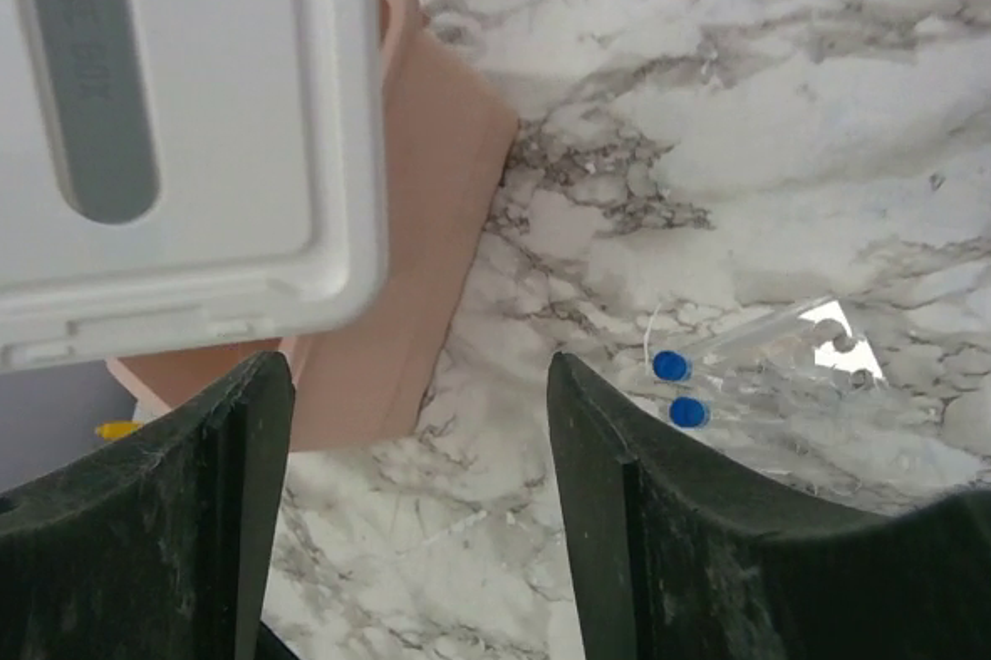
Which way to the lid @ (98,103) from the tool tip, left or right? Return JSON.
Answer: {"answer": "left"}
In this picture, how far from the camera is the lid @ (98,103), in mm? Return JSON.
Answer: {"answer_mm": 264}
